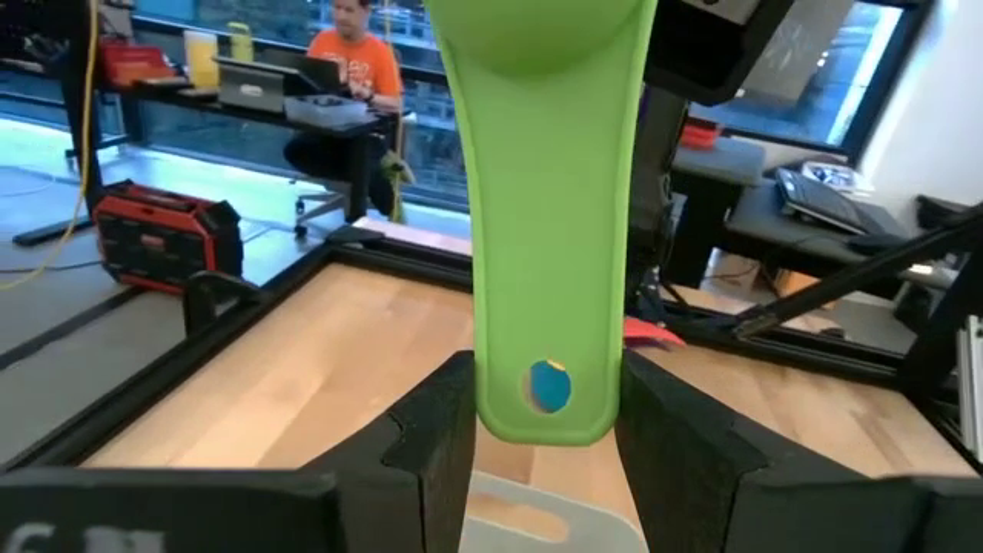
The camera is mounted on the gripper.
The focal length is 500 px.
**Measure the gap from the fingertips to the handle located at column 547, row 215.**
35 millimetres.

